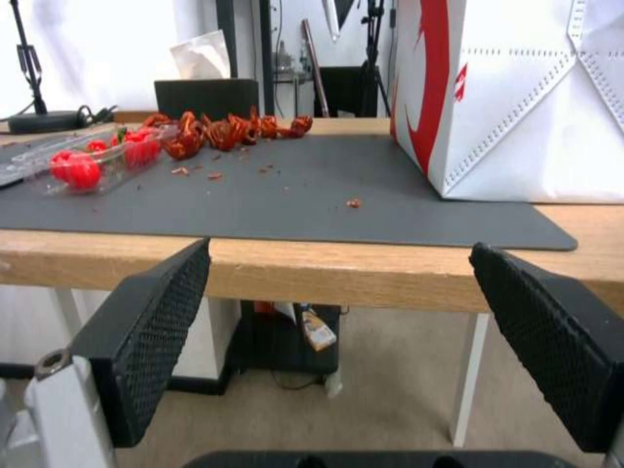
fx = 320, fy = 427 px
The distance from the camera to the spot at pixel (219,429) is 106.5cm.
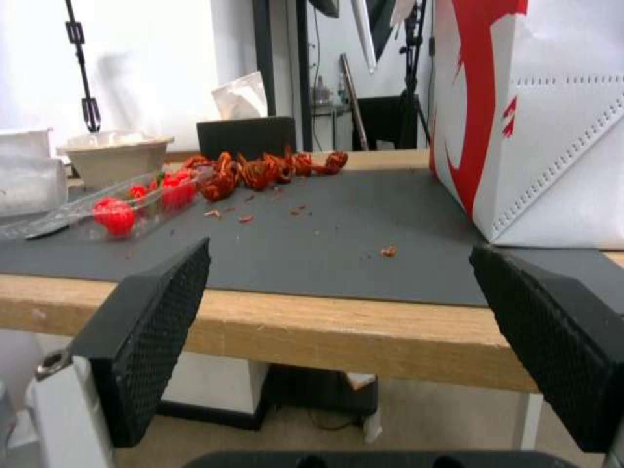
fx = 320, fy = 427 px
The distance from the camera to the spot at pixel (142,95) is 92.3cm.
